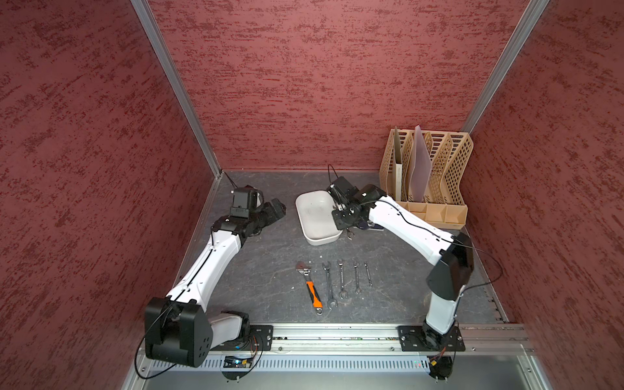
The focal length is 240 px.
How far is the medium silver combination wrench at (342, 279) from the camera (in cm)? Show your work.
Physical size ≈ 13.6 cm
Opposite edges: (341, 260), (343, 298)
Size in pixels = √((343 - 341)² + (298 - 260)²) = 38 px
Distance = focal length × physical size / size in pixels = 240 × 13.6 / 38 = 85.9 cm
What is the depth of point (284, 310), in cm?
81.3
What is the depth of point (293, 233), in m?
1.007
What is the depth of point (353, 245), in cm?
96.8
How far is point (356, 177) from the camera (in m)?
1.210
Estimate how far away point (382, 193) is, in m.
0.589
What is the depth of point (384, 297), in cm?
84.0
